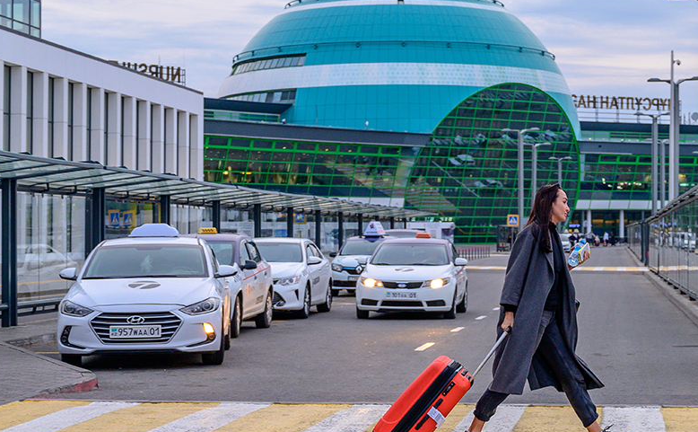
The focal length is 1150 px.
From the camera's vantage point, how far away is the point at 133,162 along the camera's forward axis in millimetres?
49866

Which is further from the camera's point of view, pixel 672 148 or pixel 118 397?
pixel 672 148

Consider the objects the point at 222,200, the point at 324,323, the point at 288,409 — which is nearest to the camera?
the point at 288,409

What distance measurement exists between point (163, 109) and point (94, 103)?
7637 millimetres

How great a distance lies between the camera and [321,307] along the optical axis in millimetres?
22964

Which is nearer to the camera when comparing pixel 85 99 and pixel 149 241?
pixel 149 241

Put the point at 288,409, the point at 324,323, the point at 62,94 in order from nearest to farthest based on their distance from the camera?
the point at 288,409 < the point at 324,323 < the point at 62,94

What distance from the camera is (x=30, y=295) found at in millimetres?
18960

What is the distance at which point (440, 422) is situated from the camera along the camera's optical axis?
7.07 meters

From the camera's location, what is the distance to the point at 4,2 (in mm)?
49192

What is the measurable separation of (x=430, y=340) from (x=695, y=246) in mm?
8701

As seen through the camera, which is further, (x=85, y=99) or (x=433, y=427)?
(x=85, y=99)

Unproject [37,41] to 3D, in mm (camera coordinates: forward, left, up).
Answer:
(40824, 11010, 6150)

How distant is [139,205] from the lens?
25.9 metres

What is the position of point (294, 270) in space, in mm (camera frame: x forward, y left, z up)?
(21176, 994, -1003)

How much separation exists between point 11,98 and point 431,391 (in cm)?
3563

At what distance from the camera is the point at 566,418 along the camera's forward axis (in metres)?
9.10

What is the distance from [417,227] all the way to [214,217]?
3141cm

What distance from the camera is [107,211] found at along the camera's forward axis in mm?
23239

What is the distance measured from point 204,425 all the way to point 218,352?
4599 millimetres

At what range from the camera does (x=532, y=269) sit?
23.4ft

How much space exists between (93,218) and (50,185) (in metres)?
1.69

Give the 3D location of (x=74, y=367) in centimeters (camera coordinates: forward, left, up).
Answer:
(1212, 287, -158)
